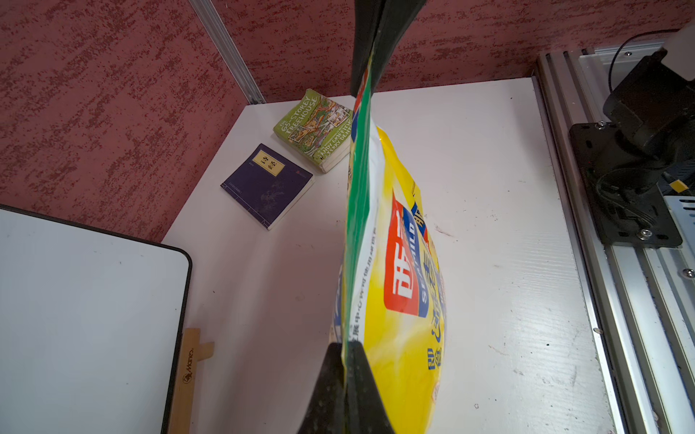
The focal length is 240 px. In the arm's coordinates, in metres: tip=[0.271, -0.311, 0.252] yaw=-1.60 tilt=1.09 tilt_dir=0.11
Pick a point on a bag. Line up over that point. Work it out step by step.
Bag: at (398, 262)
Where the gripper would land: (397, 379)
Gap right in the image: about 0.024 m
Gap up in the image: about 0.043 m
Image right, in the arm's axes = (cos(yaw), sin(yaw)) = (cos(-1.60), sin(-1.60)) = (-0.029, -1.000)
Image up, in the arm's axes = (-sin(yaw), cos(yaw)) = (1.000, -0.029)
Move = gap right * image right + gap up * image up = 0.024 * (-0.029, -1.000) + 0.043 * (1.000, -0.029) = (0.042, -0.025) m
Goal = tip + move = (0.271, -0.311) + (0.042, -0.025) = (0.313, -0.336) m
Length of the move = sqrt(0.042^2 + (-0.025)^2) = 0.049 m
Lined up already (within 0.02 m)? 0.049 >= 0.02, so no
